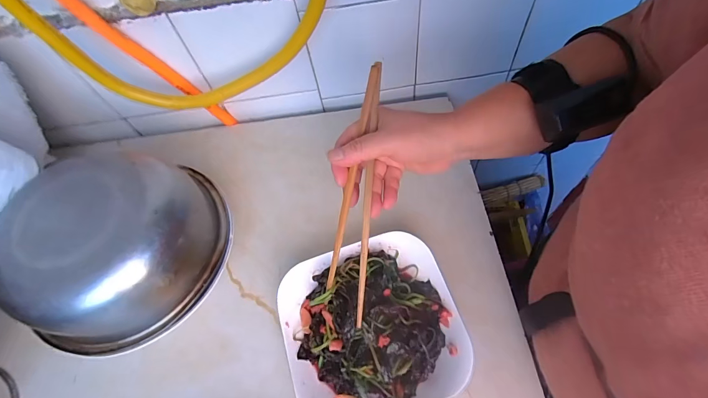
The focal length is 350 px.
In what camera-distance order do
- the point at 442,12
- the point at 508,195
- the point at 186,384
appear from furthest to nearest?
the point at 508,195
the point at 442,12
the point at 186,384

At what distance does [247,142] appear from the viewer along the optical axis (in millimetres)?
548

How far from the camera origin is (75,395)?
0.40 meters

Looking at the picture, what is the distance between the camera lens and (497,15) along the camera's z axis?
0.46 m

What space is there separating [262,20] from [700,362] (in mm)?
487

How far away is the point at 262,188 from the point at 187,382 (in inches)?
9.67

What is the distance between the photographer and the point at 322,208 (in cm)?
47.5

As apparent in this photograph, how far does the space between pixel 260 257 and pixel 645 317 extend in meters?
0.39

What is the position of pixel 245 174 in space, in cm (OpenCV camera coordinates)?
(-15.8, -3.7, 52.2)

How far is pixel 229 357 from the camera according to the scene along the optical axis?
404 mm

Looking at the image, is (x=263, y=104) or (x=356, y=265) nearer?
(x=356, y=265)

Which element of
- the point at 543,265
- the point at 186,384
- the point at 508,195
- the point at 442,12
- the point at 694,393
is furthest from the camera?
the point at 508,195

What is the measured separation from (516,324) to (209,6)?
0.51 m

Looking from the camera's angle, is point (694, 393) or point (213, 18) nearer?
point (694, 393)

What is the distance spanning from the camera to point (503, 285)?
0.41 meters

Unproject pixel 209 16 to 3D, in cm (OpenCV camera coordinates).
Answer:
(-17.1, -21.8, 42.1)

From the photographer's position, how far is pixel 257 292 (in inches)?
17.17

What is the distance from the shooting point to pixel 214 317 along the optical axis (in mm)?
423

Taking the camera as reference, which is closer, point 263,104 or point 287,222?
point 287,222

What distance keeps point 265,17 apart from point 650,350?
0.47 metres

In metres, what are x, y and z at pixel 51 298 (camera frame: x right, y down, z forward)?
(-0.260, 0.086, 0.317)

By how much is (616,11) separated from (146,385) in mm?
748

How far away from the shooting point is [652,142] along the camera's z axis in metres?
0.18
